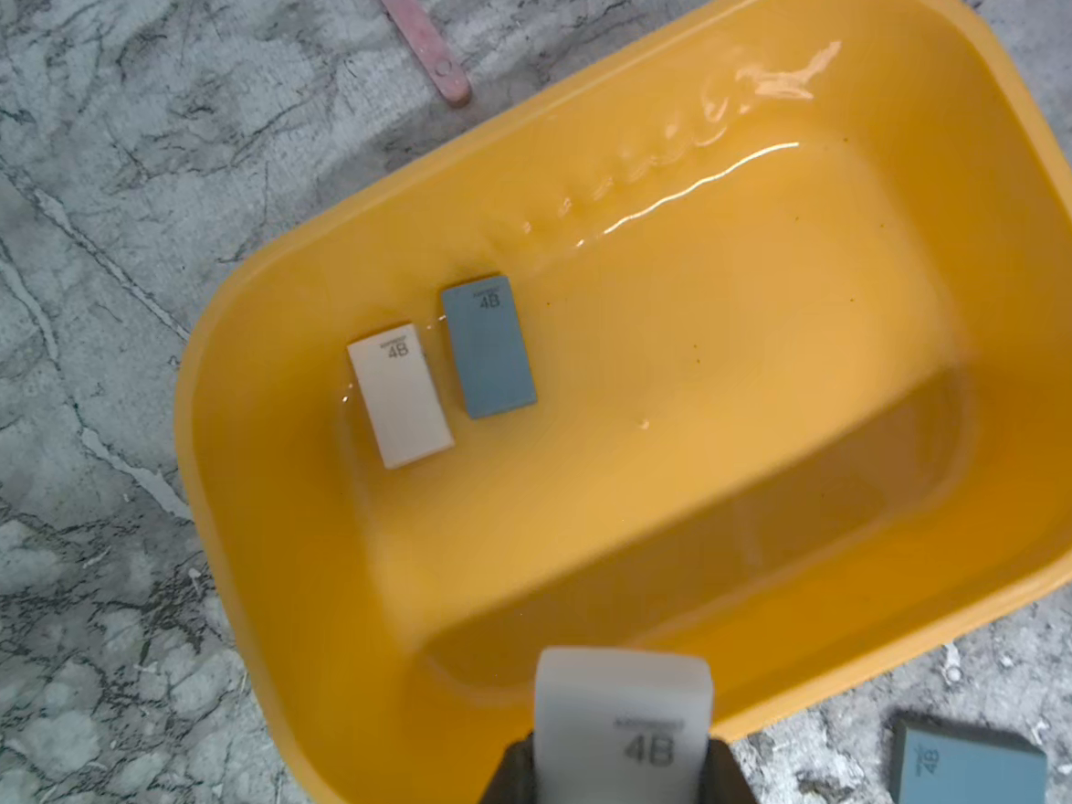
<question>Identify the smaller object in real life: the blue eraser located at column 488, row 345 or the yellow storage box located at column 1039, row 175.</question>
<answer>the blue eraser</answer>
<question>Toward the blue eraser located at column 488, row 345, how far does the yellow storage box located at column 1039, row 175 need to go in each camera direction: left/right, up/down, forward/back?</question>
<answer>left: 14.9 cm; down: 3.3 cm; forward: 6.2 cm</answer>
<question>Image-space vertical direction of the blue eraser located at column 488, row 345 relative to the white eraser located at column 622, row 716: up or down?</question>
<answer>up</answer>
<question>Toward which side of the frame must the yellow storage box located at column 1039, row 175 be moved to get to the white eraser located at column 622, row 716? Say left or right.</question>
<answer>left</answer>
